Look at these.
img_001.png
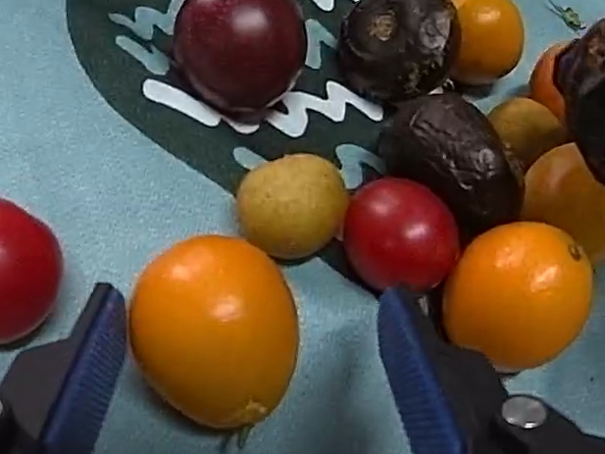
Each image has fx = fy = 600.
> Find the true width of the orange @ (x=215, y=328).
Best guess: 3.3 cm.
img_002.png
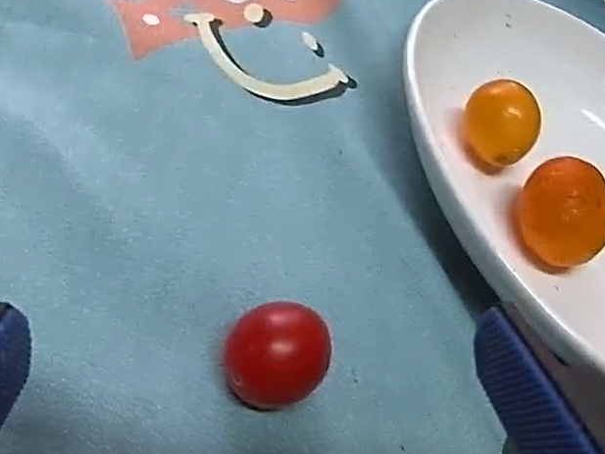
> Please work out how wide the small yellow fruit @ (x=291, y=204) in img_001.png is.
I'd estimate 2.7 cm.
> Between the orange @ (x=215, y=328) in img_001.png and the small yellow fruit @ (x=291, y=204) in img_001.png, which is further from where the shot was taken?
Probably the small yellow fruit.
